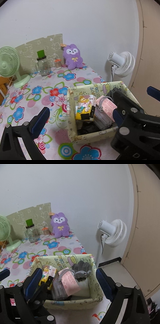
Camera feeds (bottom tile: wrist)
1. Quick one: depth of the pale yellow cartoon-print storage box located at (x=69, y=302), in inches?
approximately 4.8 inches
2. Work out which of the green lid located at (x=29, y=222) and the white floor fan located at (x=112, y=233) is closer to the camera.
the green lid
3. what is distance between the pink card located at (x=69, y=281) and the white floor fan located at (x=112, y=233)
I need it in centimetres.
approximately 59.9 centimetres
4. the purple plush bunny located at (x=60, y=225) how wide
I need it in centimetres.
approximately 13.0 centimetres
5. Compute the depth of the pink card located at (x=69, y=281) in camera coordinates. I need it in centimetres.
approximately 20.2 centimetres
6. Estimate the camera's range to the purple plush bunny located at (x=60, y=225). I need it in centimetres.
approximately 55.5 centimetres
